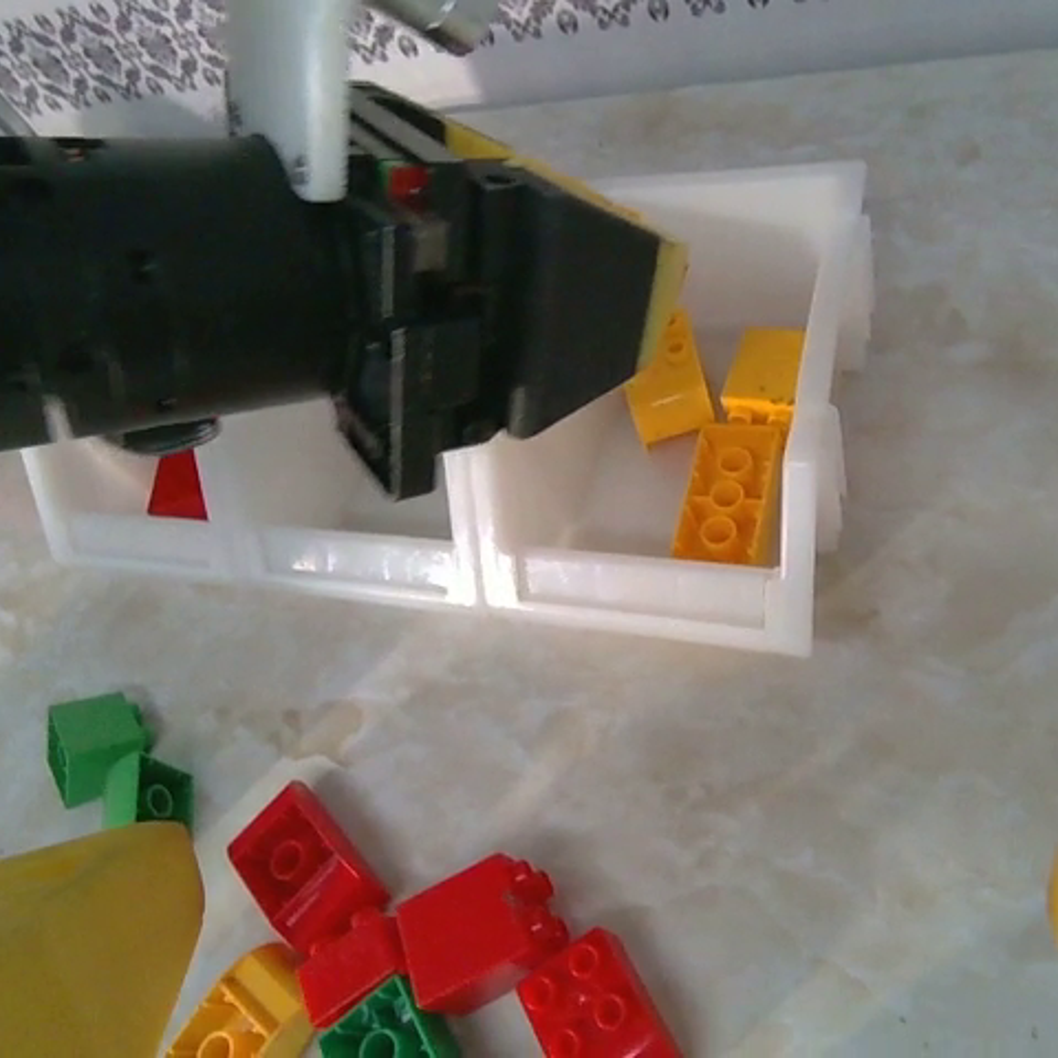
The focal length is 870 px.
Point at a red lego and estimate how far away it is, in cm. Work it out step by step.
Position in the image: (481, 926)
Opposite edges: (409, 971), (549, 898)
Apparent span = sqrt((549 - 409)**2 + (971 - 898)**2) = 158 px
Physical span ~ 4.9 cm
Depth = focal length * physical span / apparent span = 870 * 4.9 / 158 = 27.0 cm
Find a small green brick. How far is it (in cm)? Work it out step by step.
Position in the image: (95, 732)
Opposite edges: (50, 760), (144, 729)
Apparent span = sqrt((144 - 50)**2 + (760 - 729)**2) = 99 px
Physical span ~ 4.0 cm
Depth = focal length * physical span / apparent span = 870 * 4.0 / 99 = 35.2 cm
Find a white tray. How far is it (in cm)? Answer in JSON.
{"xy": [549, 527], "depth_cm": 34.5}
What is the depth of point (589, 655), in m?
0.337
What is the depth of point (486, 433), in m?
0.213
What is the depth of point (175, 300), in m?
0.156
